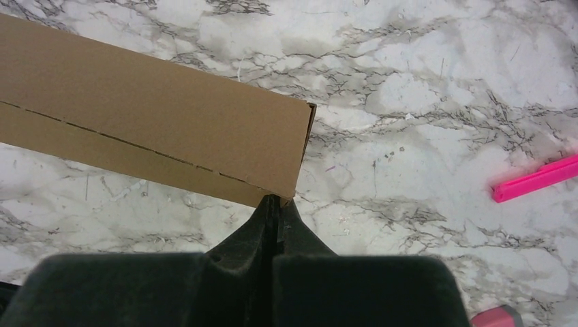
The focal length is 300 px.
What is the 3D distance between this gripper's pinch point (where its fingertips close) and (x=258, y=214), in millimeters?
36

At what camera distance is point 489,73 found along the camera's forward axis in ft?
1.075

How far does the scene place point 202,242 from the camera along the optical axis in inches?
13.62

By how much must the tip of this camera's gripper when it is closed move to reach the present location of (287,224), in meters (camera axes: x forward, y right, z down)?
(-0.047, 0.004, 0.001)

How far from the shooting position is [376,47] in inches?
12.69

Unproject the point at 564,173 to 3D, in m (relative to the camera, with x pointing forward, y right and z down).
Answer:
(0.330, 0.309, 0.009)

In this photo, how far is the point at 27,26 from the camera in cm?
14.4

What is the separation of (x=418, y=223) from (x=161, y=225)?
11.84 inches

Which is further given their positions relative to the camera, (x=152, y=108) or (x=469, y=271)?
(x=469, y=271)

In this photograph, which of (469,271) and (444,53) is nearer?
(444,53)

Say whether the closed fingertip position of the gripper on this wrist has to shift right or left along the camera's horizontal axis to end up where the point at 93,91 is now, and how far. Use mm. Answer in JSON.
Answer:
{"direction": "left", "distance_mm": 81}

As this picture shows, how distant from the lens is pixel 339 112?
33.0 cm

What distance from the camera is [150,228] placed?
343 millimetres

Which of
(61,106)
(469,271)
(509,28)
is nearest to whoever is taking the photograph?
(61,106)

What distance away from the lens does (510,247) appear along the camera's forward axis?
13.89 inches

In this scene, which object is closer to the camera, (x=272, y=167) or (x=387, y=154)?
(x=272, y=167)

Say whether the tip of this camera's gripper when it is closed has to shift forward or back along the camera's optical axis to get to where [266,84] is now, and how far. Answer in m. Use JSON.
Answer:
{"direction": "forward", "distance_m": 0.176}

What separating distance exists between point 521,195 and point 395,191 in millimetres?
151

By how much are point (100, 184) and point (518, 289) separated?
20.27 inches

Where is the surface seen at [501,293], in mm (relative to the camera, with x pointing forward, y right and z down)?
(360, 259, 158)

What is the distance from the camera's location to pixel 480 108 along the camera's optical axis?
332 mm

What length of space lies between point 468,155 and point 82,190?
0.445m

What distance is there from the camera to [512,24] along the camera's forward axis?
32.1 centimetres

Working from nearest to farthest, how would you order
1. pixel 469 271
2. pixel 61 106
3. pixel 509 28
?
pixel 61 106
pixel 509 28
pixel 469 271

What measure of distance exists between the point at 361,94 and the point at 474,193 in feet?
0.584

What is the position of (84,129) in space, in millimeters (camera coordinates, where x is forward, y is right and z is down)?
(124, -87, -15)

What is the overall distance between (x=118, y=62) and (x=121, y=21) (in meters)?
0.227
